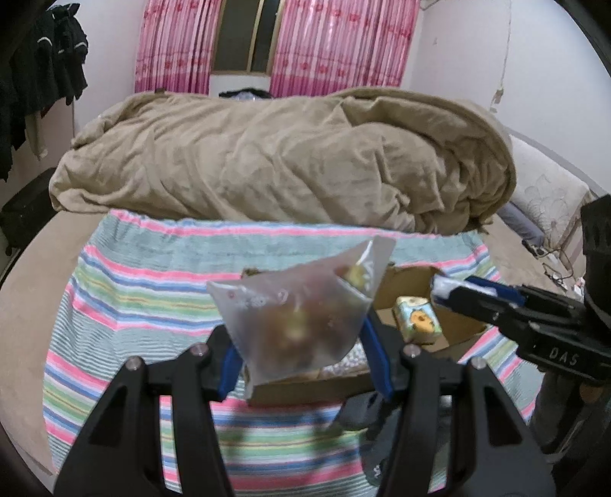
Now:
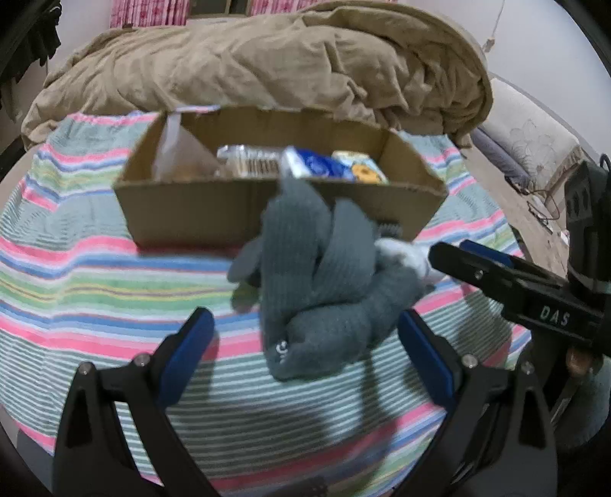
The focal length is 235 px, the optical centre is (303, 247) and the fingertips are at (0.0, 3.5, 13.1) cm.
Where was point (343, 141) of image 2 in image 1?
[400, 284]
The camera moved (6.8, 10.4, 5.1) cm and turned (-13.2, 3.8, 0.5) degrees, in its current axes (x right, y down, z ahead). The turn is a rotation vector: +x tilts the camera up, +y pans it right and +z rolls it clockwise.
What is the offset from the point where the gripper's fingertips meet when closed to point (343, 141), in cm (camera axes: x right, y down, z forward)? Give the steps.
In image 1: (400, 284)
Lens distortion: too large to triangulate
Depth ~ 24.4 cm
Right of the camera ~ 4.5 cm
Down from the camera ~ -12.0 cm
Offset = (right, down, depth) - fingertips = (4.5, -12.0, 24.4) - (0.0, 3.5, 13.1) = (4.5, -15.5, 11.3) cm
Is that point where the fingertips would close? no
